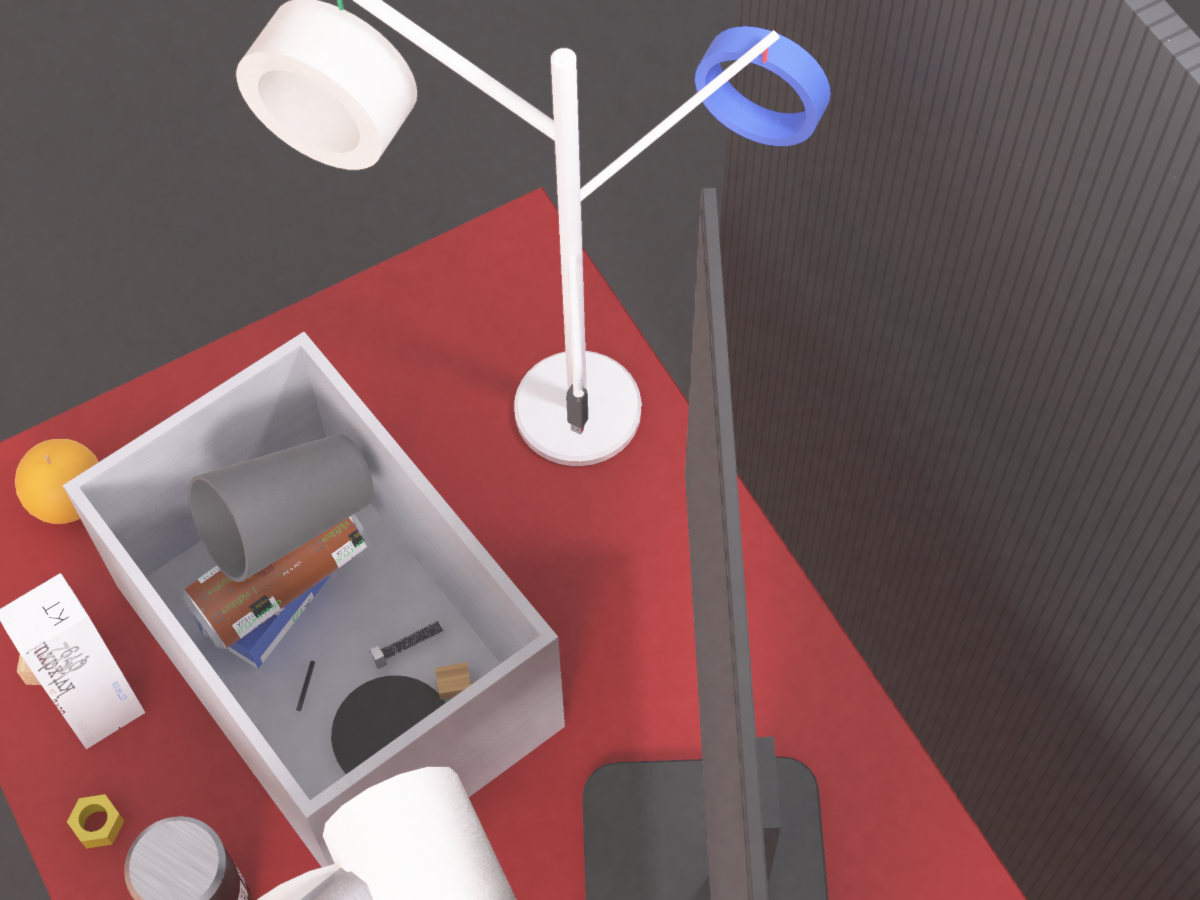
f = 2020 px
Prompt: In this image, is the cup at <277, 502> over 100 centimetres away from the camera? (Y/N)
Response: Y.

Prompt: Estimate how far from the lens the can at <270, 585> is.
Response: 144 centimetres.

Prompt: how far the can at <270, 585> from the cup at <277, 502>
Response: 9 centimetres.

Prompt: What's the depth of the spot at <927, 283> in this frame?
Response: 158 centimetres.

